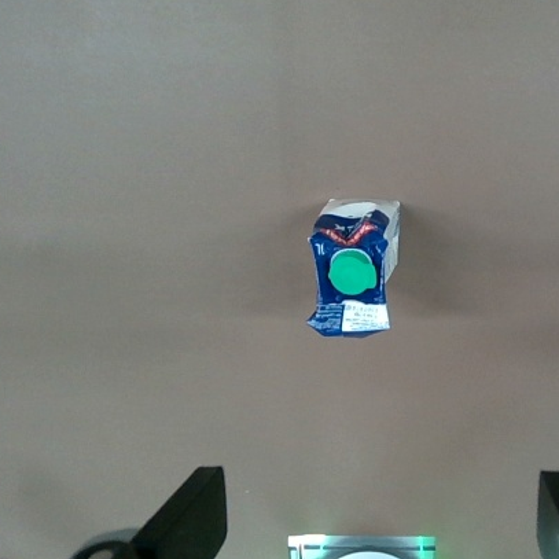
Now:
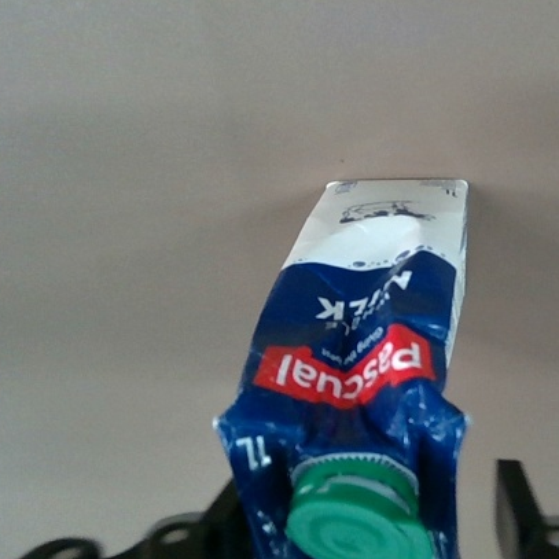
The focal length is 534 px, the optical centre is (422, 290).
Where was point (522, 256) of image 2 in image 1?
[427, 242]
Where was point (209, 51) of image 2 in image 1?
[279, 133]
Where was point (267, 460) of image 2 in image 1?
[323, 253]
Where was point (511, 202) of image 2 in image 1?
[421, 213]
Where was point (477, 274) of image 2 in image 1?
[404, 252]
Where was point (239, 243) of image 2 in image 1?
[279, 230]
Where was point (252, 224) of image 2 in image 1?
[287, 220]
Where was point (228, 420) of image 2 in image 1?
[313, 238]
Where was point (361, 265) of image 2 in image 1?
[351, 216]
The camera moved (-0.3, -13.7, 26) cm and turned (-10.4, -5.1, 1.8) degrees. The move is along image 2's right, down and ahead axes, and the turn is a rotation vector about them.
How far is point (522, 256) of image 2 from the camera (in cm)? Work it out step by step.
Match in image 1: (427, 242)
Lens distortion: small
With the camera's turn undone = (427, 242) rotated by (10.4, 5.1, -1.8) degrees = (473, 140)
Shift in y = 140 - 256 = -116 px
Pixels from centre = 140 - 290 = -150 px
Depth = (focal length × move down - pixels from centre × move ahead) / shift = (534 × (-13.7) - (-150) × 26) / (-116) = (-7315.8 - (-3900)) / (-116) = -3415.8 / (-116) = 29.4 cm
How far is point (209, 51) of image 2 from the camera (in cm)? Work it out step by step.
Match in image 1: (279, 133)
Lens distortion: small
With the camera's turn undone = (279, 133) rotated by (10.4, 5.1, -1.8) degrees = (314, 29)
Shift in x = 314 - 209 = 105 px
Pixels from centre = 314 - 422 = -108 px
Depth = (focal length × move right - pixels from centre × move ahead) / shift = (534 × (-0.3) - (-108) × 26) / 105 = (-160.2 - (-2808)) / 105 = 2647.8 / 105 = 25.2 cm
